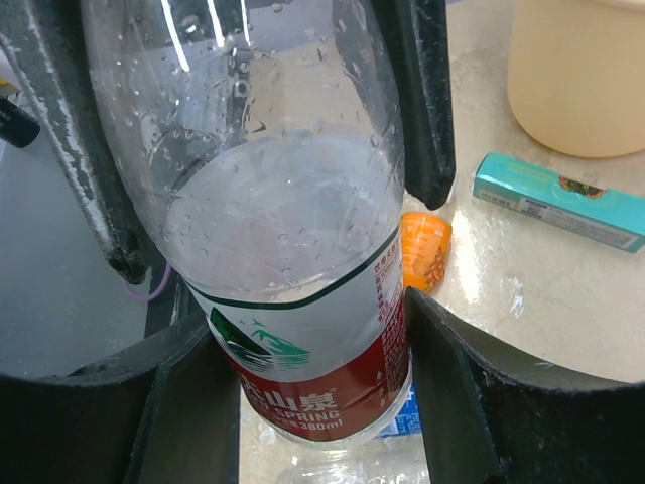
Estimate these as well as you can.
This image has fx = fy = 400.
Q1. In this image, is point 209,333 over 4 centimetres away from the camera?
A) Yes
B) No
A1. A

Q2. In this image, is point 597,228 over 60 centimetres away from the camera?
A) Yes
B) No
A2. B

Q3. In this image, is point 396,287 over 20 centimetres away from the camera?
A) No
B) Yes
A3. A

Q4. In this image, is point 399,430 over 30 centimetres away from the camera?
A) No
B) Yes
A4. B

Q5. In this image, is point 241,281 over 5.7 centimetres away from the camera?
A) No
B) Yes
A5. B

Q6. In this image, is point 403,379 over 5.6 centimetres away from the camera?
A) No
B) Yes
A6. B

